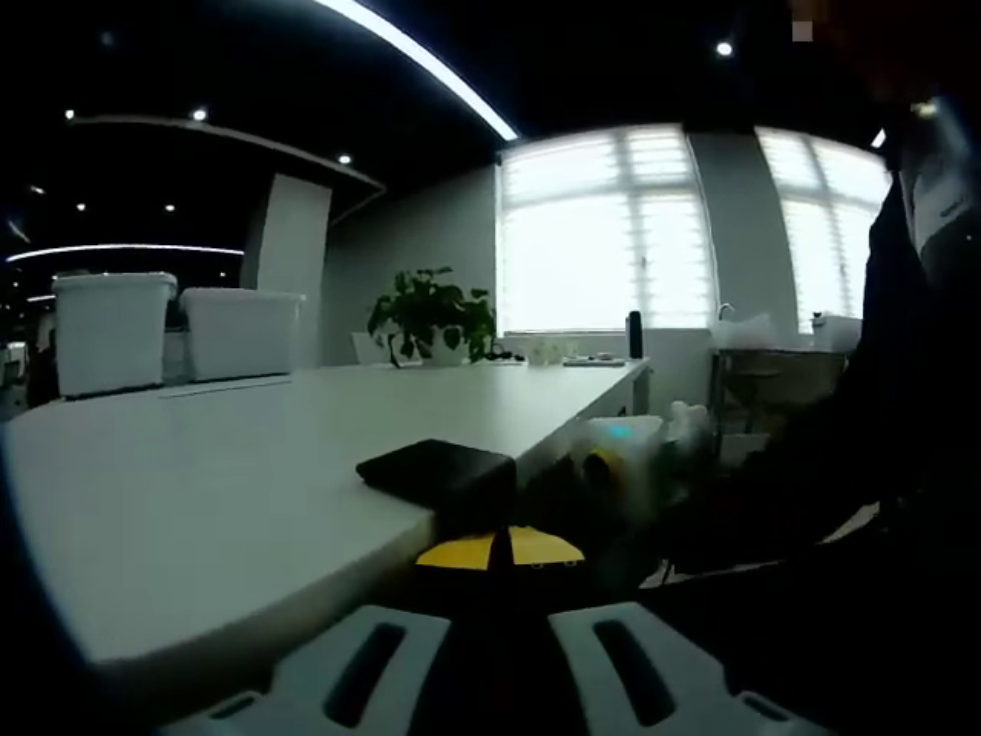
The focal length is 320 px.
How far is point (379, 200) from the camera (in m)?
3.328
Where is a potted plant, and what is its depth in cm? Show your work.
Pixel: (431, 313)
Opposite edges: (369, 317), (492, 314)
Size in pixels = sqrt((492 - 369)^2 + (317 - 314)^2) = 123 px
Actual size ≈ 39.0 cm
Depth = focal length * actual size / size in pixels = 320 * 39.0 / 123 = 101.5 cm
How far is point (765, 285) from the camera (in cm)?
162.5
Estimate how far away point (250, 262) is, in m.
2.317
